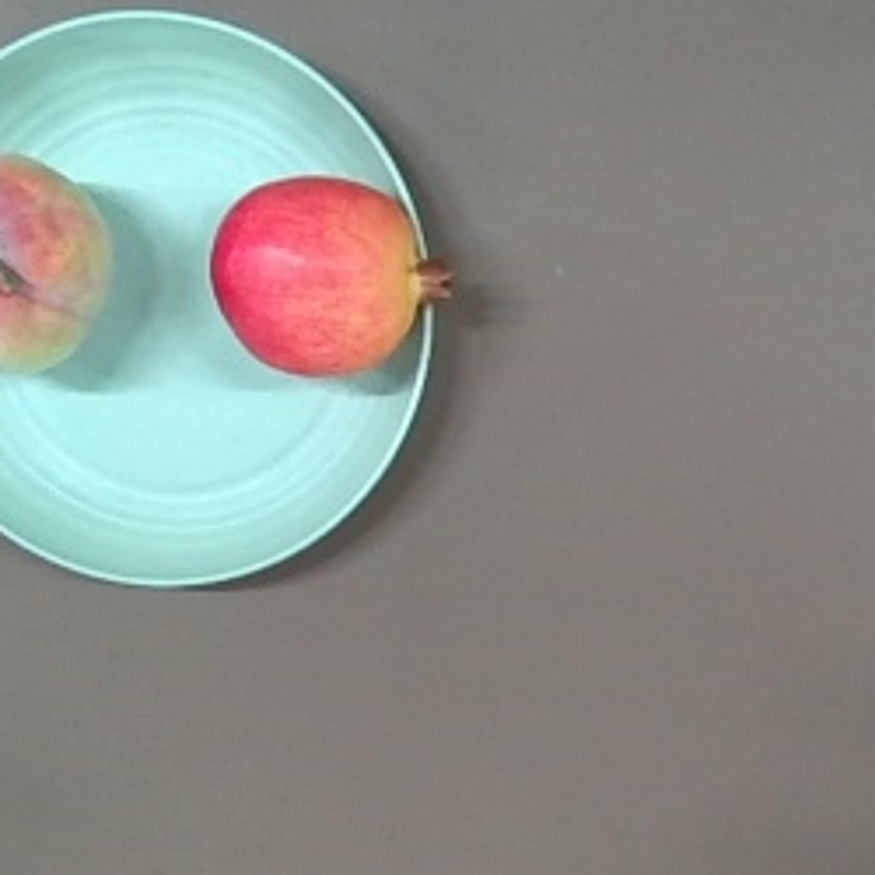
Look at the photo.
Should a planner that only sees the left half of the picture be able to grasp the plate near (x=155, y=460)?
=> yes
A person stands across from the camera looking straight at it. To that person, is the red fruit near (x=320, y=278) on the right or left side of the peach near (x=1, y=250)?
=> left
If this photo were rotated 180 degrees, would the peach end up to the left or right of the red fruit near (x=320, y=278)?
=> right
